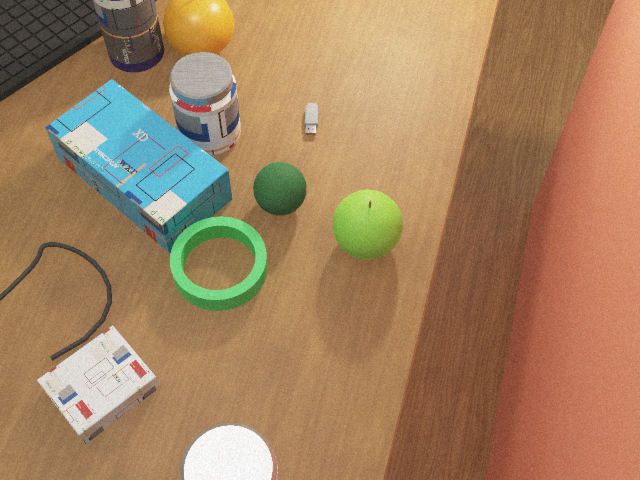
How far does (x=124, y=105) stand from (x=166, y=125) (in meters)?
0.055

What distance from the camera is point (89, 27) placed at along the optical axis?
1047 mm

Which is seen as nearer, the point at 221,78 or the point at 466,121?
the point at 221,78

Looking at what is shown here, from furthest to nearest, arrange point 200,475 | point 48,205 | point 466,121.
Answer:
point 466,121
point 48,205
point 200,475

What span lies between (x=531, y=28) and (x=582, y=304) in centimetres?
117.9

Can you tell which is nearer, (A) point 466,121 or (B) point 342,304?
(B) point 342,304

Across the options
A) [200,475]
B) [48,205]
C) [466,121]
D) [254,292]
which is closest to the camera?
[200,475]

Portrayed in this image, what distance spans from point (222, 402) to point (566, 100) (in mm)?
1288

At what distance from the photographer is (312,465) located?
782mm

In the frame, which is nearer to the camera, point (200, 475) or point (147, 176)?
point (200, 475)

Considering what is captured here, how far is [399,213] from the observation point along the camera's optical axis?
86.5 cm

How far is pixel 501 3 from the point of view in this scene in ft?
6.549

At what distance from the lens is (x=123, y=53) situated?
100.1 cm

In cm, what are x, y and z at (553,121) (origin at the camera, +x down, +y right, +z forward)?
(-25.1, 49.5, 181.3)

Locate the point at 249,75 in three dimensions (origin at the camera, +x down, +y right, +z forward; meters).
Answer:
(-0.198, -0.085, 1.028)

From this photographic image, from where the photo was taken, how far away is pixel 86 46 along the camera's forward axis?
1050 millimetres

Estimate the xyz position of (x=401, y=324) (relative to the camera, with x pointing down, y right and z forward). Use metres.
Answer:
(0.085, 0.082, 0.857)

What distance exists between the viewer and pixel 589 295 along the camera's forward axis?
90.6 centimetres

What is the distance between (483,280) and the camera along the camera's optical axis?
1611 millimetres

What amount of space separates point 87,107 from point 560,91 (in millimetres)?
1223

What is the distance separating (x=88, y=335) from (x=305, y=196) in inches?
10.33

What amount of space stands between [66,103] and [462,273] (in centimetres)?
86.6

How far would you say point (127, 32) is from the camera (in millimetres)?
972
